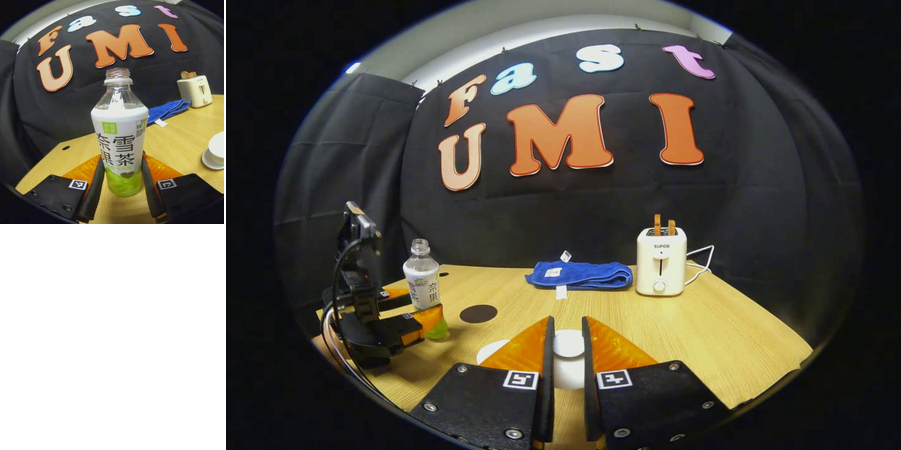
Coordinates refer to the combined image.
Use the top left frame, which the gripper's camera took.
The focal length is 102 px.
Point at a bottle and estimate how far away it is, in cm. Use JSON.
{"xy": [120, 134], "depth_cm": 8.6}
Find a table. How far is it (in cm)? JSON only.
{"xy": [185, 138], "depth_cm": 24.5}
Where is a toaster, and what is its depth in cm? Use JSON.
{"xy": [195, 91], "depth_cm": 37.9}
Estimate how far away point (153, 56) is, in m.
0.484
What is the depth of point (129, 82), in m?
0.097
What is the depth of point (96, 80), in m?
0.507
